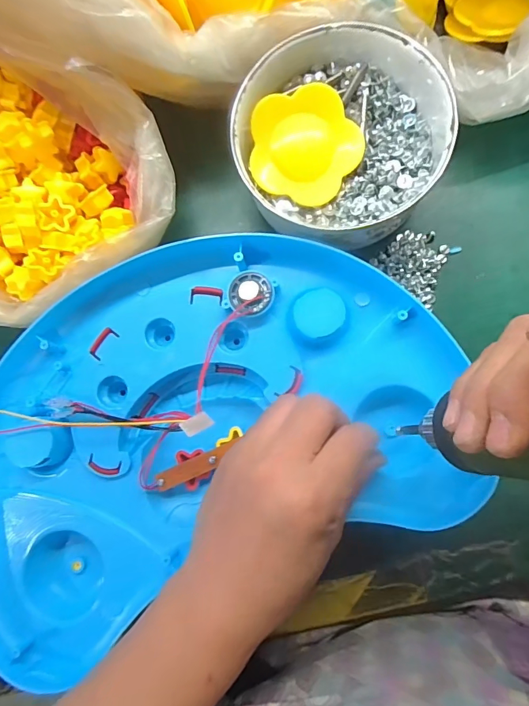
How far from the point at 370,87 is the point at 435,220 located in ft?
0.348

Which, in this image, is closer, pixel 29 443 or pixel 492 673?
pixel 492 673

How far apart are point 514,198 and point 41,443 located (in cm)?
37.6

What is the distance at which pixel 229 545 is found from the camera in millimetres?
203

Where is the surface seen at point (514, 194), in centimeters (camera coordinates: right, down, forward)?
(18.7, -11.9, 31.4)

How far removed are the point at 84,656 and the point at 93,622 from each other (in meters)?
0.017

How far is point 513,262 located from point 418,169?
0.098 metres

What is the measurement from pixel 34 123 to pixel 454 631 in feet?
1.380

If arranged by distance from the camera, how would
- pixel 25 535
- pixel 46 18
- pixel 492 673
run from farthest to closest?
1. pixel 25 535
2. pixel 46 18
3. pixel 492 673

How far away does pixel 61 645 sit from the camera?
26.2 cm

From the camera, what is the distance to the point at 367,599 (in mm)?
285

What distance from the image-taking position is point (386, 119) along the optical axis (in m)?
0.306

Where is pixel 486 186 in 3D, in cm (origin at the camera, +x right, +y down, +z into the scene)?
(16.8, -12.6, 31.6)

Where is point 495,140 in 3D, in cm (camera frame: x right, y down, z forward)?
(17.7, -16.3, 32.2)

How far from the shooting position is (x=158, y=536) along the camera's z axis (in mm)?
273

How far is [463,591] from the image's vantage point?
0.281 meters

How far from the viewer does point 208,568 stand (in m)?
0.208

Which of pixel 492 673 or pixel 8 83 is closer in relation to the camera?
pixel 492 673

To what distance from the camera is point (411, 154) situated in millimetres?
299

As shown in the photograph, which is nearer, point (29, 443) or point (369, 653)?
point (369, 653)

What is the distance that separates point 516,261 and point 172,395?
0.270 m

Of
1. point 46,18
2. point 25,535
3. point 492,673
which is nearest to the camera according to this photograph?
point 492,673

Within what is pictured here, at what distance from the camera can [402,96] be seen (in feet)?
0.990
